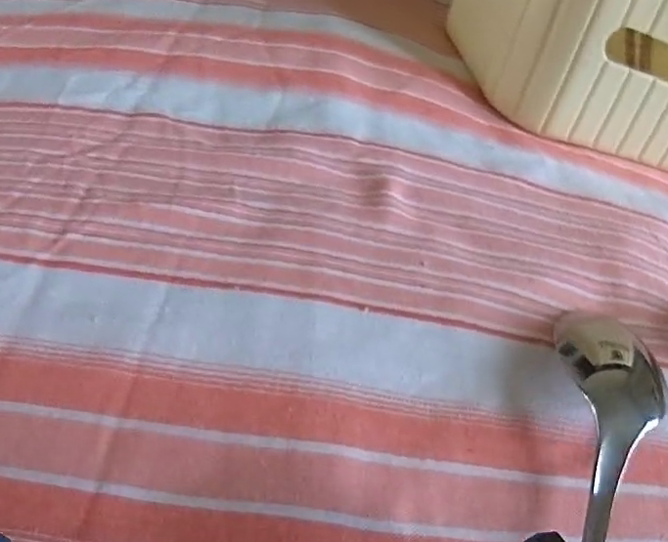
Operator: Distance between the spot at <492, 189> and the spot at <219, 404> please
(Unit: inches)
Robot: 5.5 inches
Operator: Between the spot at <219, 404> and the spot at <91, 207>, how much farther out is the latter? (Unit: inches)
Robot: 1.4 inches
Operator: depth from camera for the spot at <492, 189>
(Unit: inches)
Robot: 9.0 inches
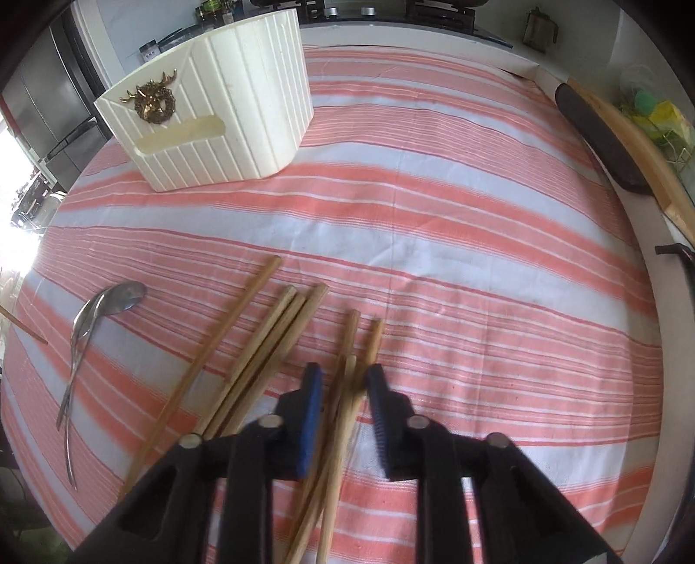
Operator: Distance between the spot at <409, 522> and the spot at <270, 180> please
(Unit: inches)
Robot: 9.5 inches
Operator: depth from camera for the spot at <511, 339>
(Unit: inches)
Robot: 5.0 inches
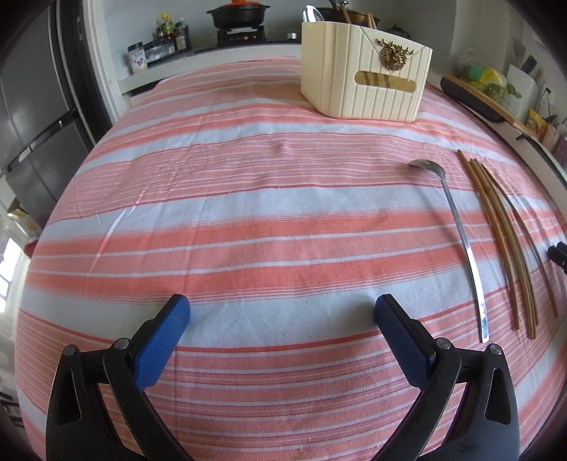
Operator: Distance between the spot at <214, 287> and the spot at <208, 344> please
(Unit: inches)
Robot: 1.3 inches
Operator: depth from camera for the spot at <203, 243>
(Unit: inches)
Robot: 5.2 inches
